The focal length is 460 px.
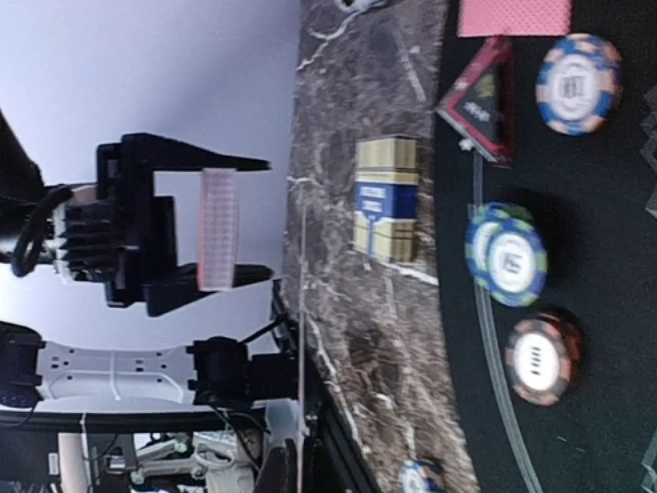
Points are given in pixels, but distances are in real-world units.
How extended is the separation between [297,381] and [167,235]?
1.124ft

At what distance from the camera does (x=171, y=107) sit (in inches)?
24.54

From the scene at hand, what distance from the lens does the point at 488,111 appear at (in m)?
0.225

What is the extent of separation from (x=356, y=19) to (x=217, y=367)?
422 millimetres

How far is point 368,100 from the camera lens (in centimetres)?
39.1

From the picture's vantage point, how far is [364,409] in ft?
1.342

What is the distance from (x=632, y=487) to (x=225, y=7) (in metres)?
0.699

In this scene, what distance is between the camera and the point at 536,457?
7.69 inches

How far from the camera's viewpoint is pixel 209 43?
2.003ft

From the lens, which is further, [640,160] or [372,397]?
[372,397]

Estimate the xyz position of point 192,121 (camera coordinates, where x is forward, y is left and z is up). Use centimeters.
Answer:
(64.0, 20.1, 18.5)

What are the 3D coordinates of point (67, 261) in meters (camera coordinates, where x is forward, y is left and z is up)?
(0.171, 0.110, -0.007)

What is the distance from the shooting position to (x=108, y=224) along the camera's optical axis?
0.576ft

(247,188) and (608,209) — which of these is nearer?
(608,209)

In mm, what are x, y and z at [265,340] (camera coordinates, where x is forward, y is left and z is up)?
(731, 101, -154)

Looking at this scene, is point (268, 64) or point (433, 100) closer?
point (433, 100)

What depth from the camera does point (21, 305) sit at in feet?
2.137

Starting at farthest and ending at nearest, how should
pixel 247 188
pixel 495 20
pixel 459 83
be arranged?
pixel 247 188 > pixel 459 83 > pixel 495 20

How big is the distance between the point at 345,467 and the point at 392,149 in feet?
1.092

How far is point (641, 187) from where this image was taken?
145 millimetres

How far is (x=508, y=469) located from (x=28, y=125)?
2.342 ft

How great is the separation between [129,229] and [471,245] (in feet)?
0.622

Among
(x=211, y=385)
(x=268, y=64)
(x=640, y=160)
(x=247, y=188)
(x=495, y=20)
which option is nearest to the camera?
(x=640, y=160)
